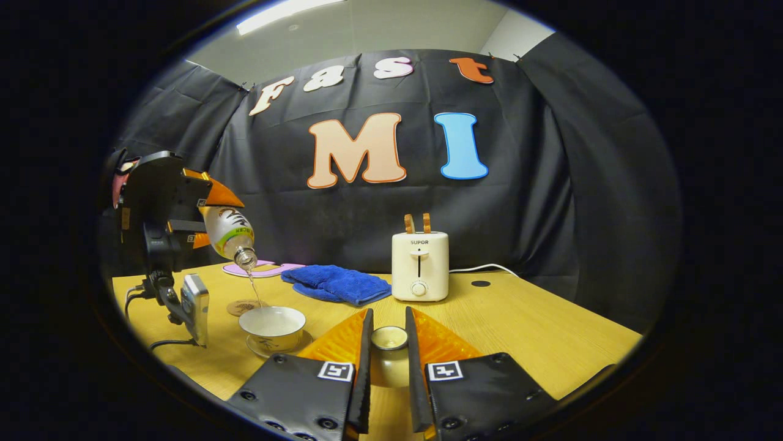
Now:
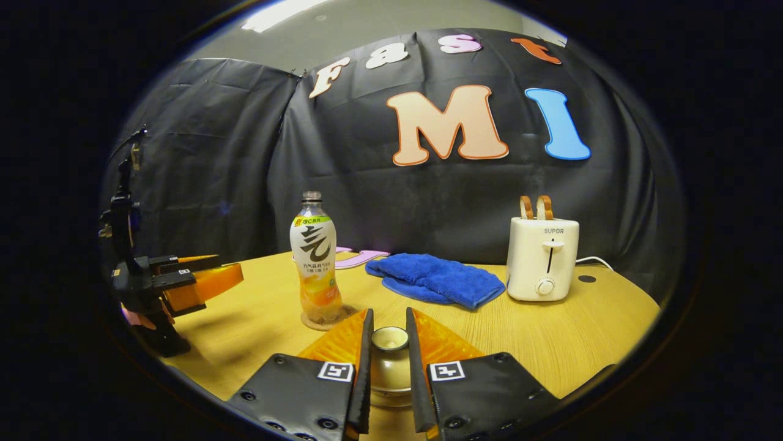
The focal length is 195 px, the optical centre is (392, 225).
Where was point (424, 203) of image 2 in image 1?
[331, 220]
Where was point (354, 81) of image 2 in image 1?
[289, 103]
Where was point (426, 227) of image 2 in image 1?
[333, 242]
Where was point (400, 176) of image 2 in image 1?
[313, 197]
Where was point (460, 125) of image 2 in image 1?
[366, 152]
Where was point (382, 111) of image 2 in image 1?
[305, 136]
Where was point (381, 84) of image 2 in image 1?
[310, 109]
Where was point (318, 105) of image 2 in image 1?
[255, 123]
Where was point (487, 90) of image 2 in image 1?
[397, 118]
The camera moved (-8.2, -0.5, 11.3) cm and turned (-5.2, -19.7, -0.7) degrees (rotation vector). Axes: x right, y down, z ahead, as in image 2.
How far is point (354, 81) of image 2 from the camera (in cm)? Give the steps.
Match in image 1: (289, 103)
Lens distortion: too large to triangulate
Depth ≈ 70.3 cm
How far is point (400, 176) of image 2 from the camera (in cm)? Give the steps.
Match in image 1: (313, 197)
Lens distortion: too large to triangulate
Depth ≈ 67.1 cm
